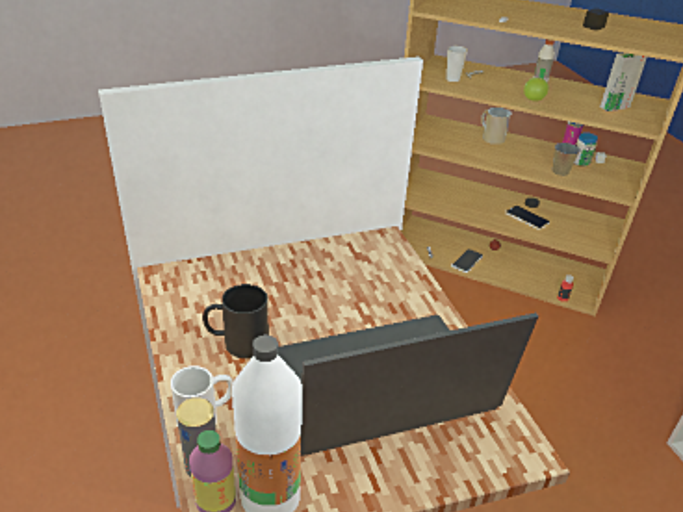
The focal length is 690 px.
the laptop @ (401, 377) camera range (meters) ... 0.999
the bottle @ (268, 433) depth value (meters) ... 0.843
the mug @ (242, 323) depth (from camera) (meters) ... 1.171
distance the laptop @ (401, 377) to the bottle @ (268, 433) (meters) ... 0.241
sensor-to-spot at pixel (201, 410) distance (meters) ... 0.949
d(the spot at pixel (305, 336), the mug @ (242, 323)) (meters) ... 0.151
straight-line distance the spot at pixel (592, 386) to the spot at pixel (201, 410) (meters) ... 1.833
